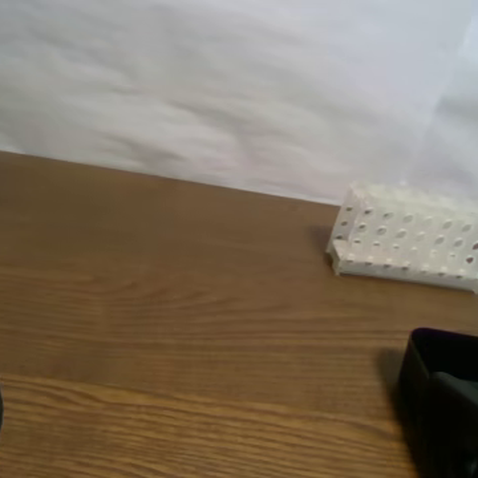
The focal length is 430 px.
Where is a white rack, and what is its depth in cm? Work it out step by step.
Position in the image: (416, 237)
Edges: (416, 280), (427, 195)
Apparent span = √((427 - 416)² + (280 - 195)²) = 86 px
Real span ≈ 9.7 cm
Distance = focal length · real span / apparent span = 430 · 9.7 / 86 = 48.5 cm
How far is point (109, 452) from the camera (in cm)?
26.5
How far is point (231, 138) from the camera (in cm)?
60.5
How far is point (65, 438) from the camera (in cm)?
26.7
